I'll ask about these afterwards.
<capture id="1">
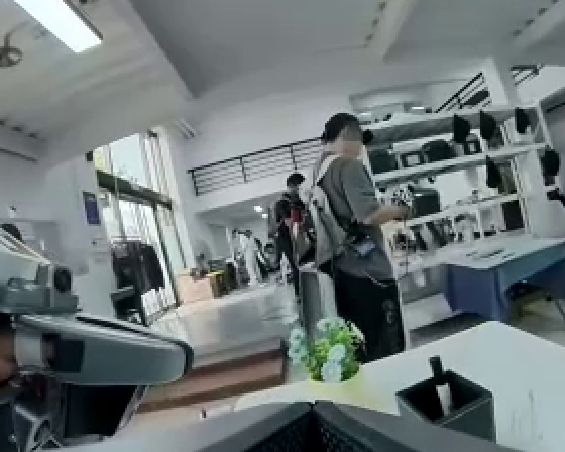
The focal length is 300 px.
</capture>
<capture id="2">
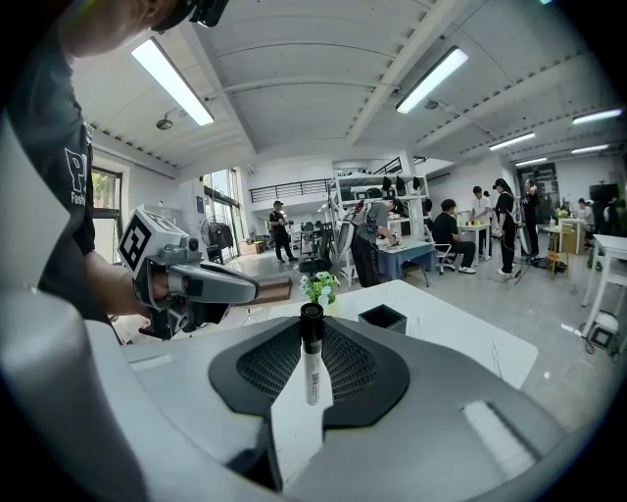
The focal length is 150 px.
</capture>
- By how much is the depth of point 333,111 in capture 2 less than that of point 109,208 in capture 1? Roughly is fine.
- 3.1m
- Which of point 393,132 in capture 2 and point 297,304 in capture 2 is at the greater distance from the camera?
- point 393,132 in capture 2
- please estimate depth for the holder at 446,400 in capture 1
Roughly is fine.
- 0.3m
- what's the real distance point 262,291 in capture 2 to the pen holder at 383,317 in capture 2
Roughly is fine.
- 2.5m
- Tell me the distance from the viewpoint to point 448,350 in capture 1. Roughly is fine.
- 0.6m
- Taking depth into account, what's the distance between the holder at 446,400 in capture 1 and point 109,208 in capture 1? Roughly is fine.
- 5.7m
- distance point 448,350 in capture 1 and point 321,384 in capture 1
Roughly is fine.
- 0.3m
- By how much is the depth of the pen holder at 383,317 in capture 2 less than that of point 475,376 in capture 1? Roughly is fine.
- 0.1m
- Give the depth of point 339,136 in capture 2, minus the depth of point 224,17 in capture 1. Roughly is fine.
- 0.4m
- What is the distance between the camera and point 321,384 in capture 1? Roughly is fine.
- 0.5m
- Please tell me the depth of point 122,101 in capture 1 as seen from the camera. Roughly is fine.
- 3.0m
